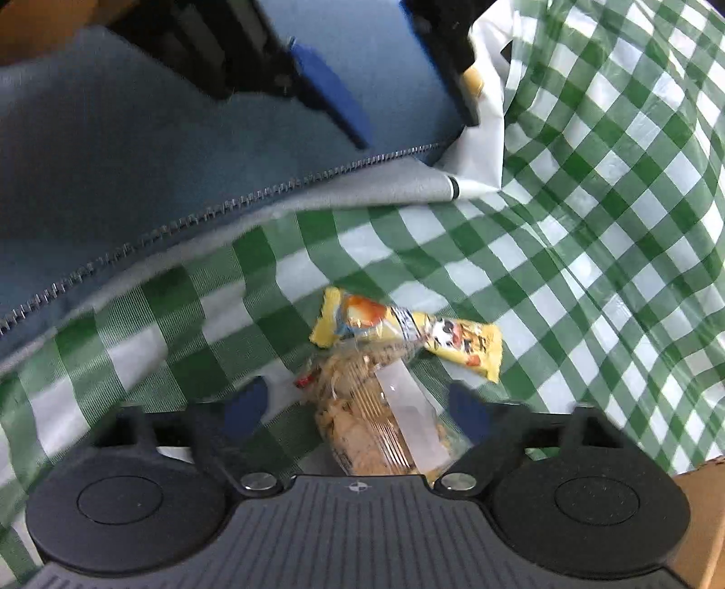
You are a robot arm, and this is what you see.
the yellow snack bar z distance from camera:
18.6 centimetres
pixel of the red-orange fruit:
No red-orange fruit in view
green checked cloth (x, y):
(589, 227)
